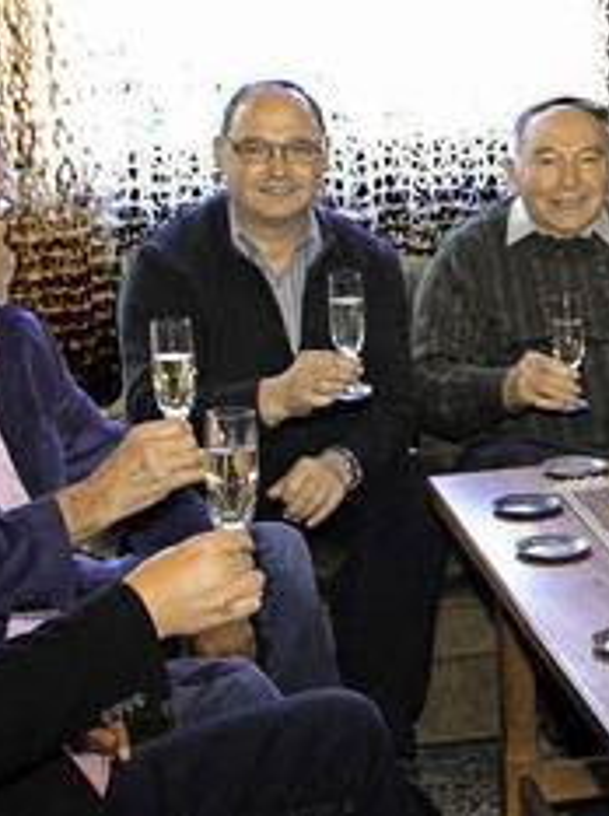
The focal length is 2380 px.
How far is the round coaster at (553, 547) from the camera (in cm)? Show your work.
Endpoints: (516, 548), (591, 548)
Physical span: about 10.3 cm
Apparent span = 591 - 516 = 75 px
Distance from the camera = focal length * physical span / apparent span = 2380 * 10.3 / 75 = 326.9 cm
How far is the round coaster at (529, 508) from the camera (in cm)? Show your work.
Endpoints: (493, 508), (564, 505)
Physical span: about 10.4 cm
Apparent span = sqrt((564 - 493)^2 + (508 - 505)^2) = 71 px
Distance from the camera = focal length * physical span / apparent span = 2380 * 10.4 / 71 = 348.6 cm
